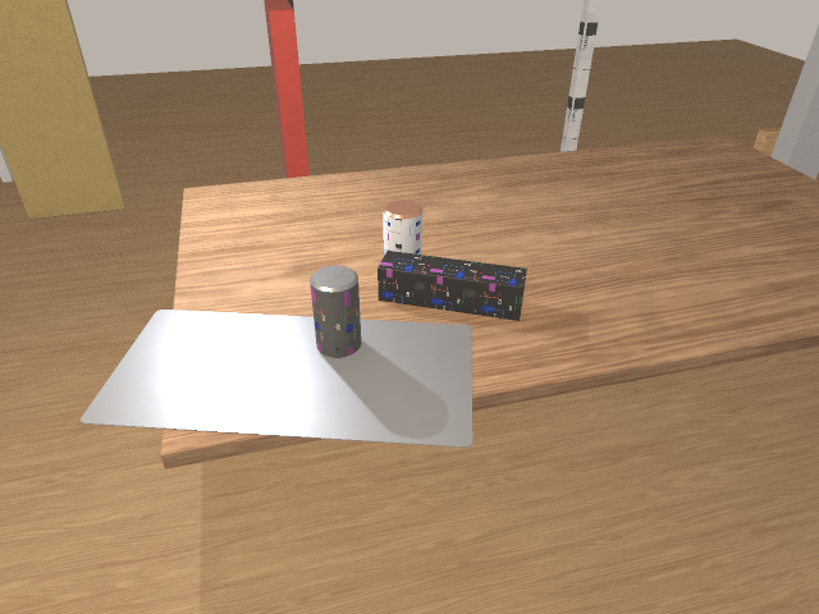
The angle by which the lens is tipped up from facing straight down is 55 deg.
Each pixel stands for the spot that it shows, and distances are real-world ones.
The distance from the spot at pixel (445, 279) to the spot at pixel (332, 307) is 208 mm.
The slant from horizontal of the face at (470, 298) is 90 deg.
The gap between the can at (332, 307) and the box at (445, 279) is 97 mm.
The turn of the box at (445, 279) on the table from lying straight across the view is 14 deg.
